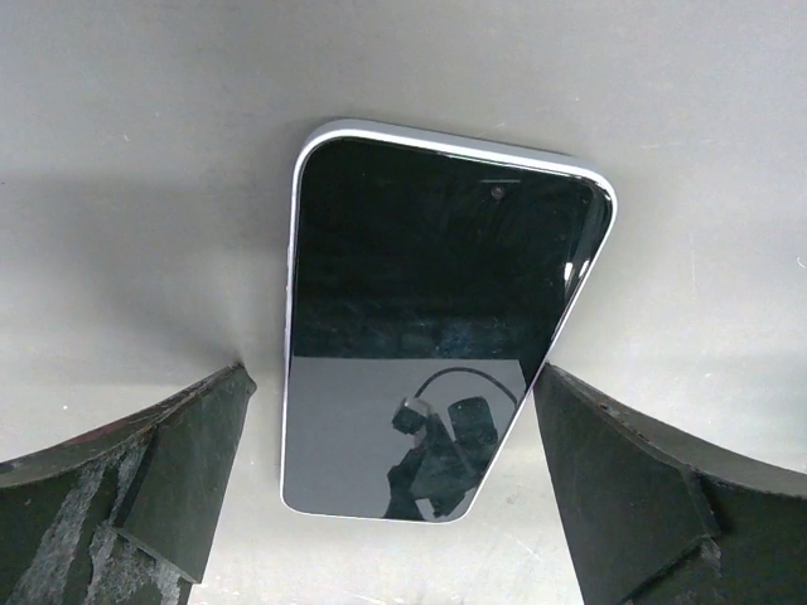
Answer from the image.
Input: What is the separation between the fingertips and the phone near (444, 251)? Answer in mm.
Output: 47
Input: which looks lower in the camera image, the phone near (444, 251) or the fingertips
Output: the fingertips
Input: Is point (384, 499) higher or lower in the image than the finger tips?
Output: lower
